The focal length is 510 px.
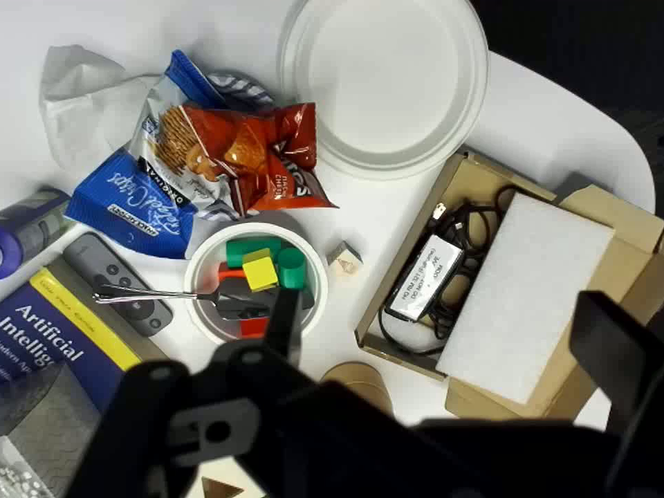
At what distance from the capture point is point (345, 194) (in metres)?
0.587

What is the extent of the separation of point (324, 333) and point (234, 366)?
0.541 metres

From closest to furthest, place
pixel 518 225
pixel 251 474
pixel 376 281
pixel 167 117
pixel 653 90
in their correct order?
pixel 251 474
pixel 167 117
pixel 518 225
pixel 376 281
pixel 653 90

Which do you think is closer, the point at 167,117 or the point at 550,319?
the point at 167,117

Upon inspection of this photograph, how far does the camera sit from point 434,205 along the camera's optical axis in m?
0.565

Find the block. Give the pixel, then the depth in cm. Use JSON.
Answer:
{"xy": [260, 272], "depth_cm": 53.5}

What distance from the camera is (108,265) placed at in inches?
22.80

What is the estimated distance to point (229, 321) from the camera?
23.21 inches

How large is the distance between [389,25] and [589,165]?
29.4 cm

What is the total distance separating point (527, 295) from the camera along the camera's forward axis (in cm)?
58.3

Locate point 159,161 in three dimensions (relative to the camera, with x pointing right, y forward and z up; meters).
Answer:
(-0.160, 0.472, 0.081)

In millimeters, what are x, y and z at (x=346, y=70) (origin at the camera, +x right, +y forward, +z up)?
(16, 541, 190)

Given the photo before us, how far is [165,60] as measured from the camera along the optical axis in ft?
1.704

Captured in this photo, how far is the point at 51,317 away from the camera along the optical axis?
55.3 cm

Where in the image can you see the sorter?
[243, 477]

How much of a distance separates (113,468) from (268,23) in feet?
1.676

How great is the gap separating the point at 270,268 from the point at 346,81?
216 millimetres

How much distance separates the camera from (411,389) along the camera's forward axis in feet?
2.261

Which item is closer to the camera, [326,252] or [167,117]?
[167,117]
